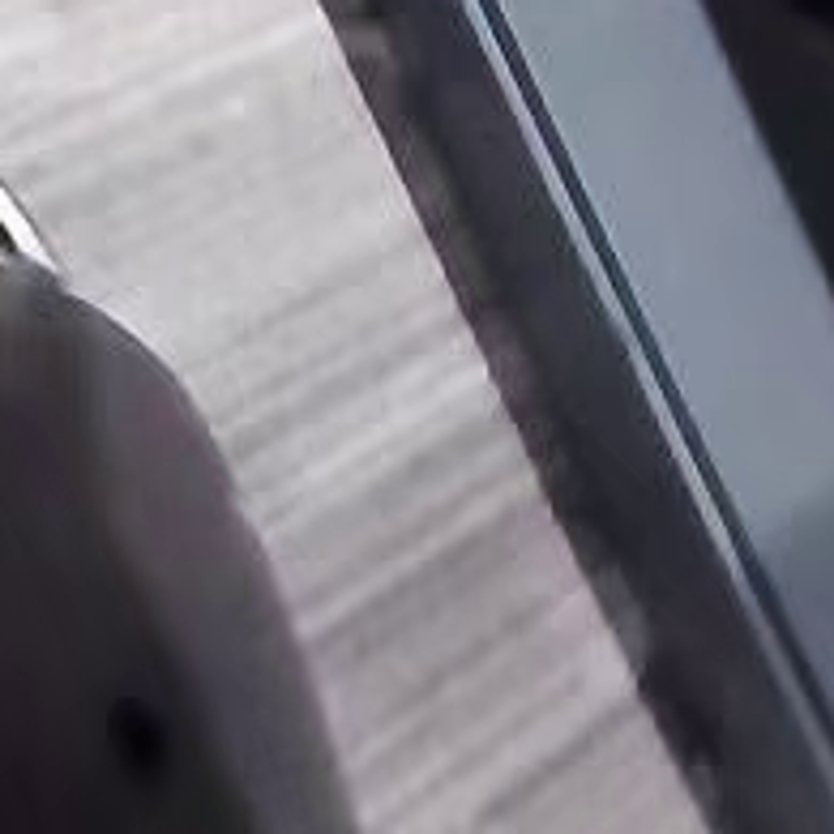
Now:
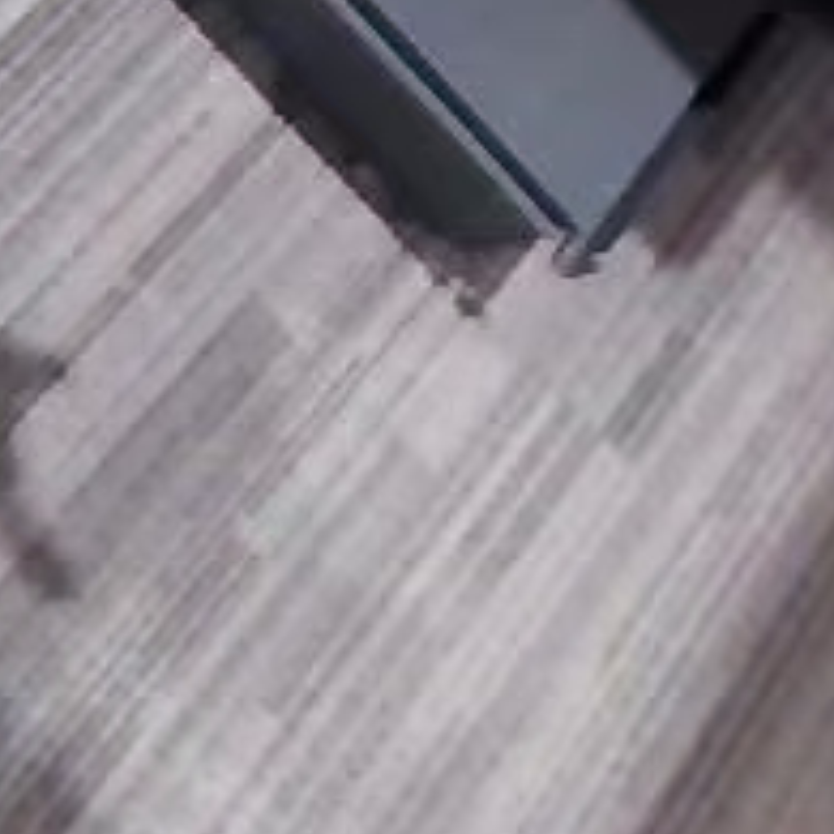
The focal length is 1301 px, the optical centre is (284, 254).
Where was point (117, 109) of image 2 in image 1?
[506, 655]
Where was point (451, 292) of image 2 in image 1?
out of view
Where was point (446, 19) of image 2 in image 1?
out of view
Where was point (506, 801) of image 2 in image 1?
out of view
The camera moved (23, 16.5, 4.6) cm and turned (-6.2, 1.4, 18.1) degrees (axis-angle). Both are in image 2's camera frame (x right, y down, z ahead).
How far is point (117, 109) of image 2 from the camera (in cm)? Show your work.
In image 1: (506, 655)
Lens distortion: small
Without the rotation = (506, 655) rotated by (6.2, -1.4, -18.1) degrees = (558, 426)
Disparity in x = 558 - 117 = 441 px
Pixels from centre = 558 - 284 = 274 px
Depth = (focal length * move right - pixels from centre * move ahead) / disparity = (1301 * 23 - 274 * 4.6) / 441 = (29923 - 1260.4) / 441 = 28662.6 / 441 = 65.0 cm
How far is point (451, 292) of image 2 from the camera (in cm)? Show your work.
In image 1: out of view, so can't triangulate
Estimated depth ~ 70.6 cm
